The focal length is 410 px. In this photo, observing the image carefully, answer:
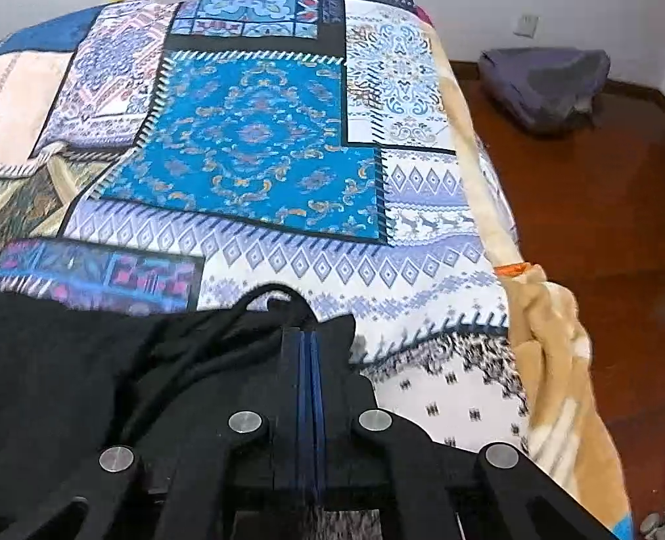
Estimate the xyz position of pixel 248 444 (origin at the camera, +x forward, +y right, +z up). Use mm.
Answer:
(74, -16, -35)

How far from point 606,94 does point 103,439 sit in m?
1.89

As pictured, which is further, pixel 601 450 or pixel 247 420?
pixel 601 450

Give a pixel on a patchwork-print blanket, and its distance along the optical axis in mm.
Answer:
(259, 149), 376 mm

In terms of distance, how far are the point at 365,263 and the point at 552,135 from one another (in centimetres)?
116.4

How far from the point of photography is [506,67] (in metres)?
1.03

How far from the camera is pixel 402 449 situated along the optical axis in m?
0.07

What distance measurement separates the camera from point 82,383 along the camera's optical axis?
187 millimetres

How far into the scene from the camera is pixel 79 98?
0.41 meters

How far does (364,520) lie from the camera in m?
0.17

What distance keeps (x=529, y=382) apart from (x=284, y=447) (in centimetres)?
20.2

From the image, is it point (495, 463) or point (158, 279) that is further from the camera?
point (158, 279)

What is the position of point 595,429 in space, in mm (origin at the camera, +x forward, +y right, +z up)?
(221, 183, -112)

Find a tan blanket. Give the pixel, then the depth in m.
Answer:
[555,333], 0.252 m

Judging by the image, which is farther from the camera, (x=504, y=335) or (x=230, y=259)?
(x=230, y=259)

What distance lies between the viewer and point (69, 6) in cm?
92.4

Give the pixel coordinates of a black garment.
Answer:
[2, 385]

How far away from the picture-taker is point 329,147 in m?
0.38

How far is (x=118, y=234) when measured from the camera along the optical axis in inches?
11.00

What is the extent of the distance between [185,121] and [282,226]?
0.614ft
